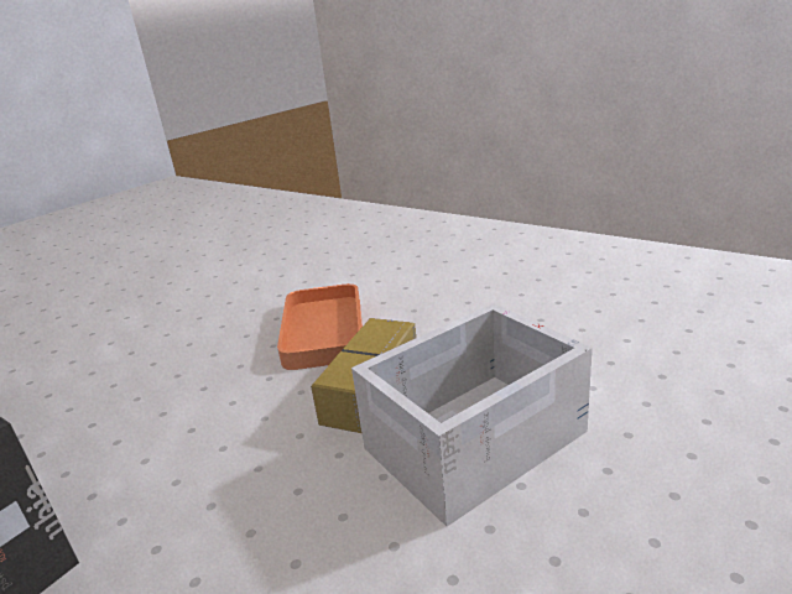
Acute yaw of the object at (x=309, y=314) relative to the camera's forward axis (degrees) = 3
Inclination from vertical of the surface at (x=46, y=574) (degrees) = 0
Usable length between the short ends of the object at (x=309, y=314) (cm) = 6.7
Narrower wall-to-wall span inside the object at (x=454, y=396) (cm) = 4.1
